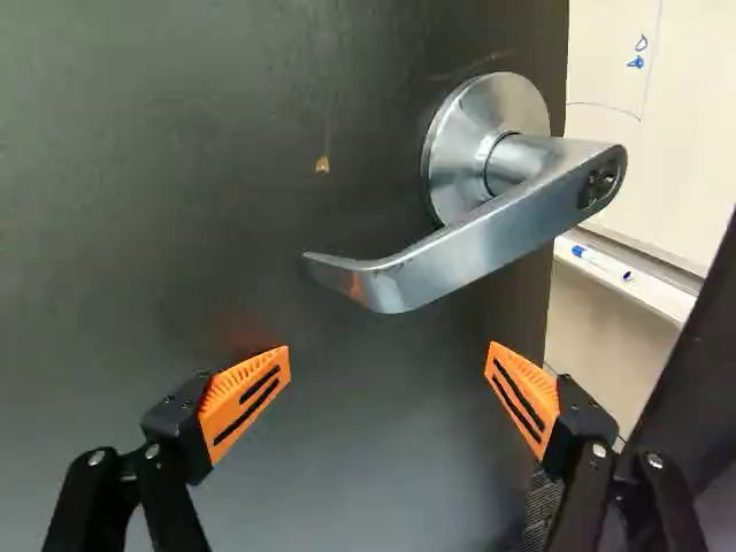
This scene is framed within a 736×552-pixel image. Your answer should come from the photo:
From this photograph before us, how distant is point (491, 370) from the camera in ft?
0.57

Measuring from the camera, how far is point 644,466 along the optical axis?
97 mm

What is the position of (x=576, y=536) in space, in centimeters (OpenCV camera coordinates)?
(5.8, 7.2, 7.7)

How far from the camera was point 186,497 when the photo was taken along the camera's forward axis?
87 mm

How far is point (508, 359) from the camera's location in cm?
15.8

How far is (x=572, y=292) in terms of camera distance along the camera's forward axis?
874 mm

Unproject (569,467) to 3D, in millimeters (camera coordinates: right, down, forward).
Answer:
(76, 71, 107)

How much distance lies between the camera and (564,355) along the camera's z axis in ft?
3.21

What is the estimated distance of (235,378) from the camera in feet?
0.46

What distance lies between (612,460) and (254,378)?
16.3 centimetres

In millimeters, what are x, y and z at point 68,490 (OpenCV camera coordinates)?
(-102, 67, 86)

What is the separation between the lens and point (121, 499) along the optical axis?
0.10m

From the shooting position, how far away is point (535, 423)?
128 mm
